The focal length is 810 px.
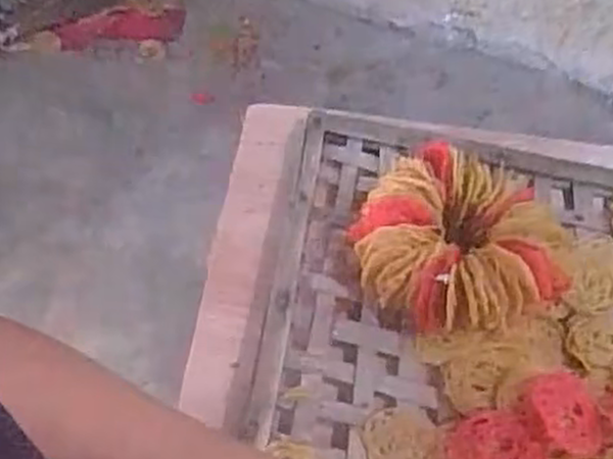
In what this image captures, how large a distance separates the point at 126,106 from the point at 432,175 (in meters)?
1.189

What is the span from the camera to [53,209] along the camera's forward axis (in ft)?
5.275

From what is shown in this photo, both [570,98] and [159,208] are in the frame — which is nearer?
[159,208]

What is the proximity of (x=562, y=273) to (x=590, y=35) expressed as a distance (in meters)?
1.185

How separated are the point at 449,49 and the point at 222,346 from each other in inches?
52.31

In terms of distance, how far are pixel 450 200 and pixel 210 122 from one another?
3.647 ft

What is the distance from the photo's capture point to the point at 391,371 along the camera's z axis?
687mm

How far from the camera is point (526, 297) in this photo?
2.166 feet

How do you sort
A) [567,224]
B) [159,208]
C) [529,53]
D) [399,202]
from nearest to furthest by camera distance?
[399,202] → [567,224] → [159,208] → [529,53]

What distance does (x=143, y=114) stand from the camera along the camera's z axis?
1.768 meters

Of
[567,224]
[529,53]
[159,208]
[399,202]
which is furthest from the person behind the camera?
[529,53]

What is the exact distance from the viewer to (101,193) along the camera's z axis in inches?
64.47

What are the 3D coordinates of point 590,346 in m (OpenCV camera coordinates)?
(0.243, 0.100, 0.698)

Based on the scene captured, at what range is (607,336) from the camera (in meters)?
0.704

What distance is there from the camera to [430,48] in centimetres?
188.2

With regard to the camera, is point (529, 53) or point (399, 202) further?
point (529, 53)

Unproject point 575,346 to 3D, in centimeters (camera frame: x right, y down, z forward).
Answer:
(23.2, 10.1, 69.9)

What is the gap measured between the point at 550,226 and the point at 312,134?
0.252m

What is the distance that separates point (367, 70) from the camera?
6.319ft

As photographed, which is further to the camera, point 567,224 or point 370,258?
point 567,224

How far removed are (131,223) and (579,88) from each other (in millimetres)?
1023

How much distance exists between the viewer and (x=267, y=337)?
2.231 ft

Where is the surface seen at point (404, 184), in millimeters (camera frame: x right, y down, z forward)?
(86, -40, 719)
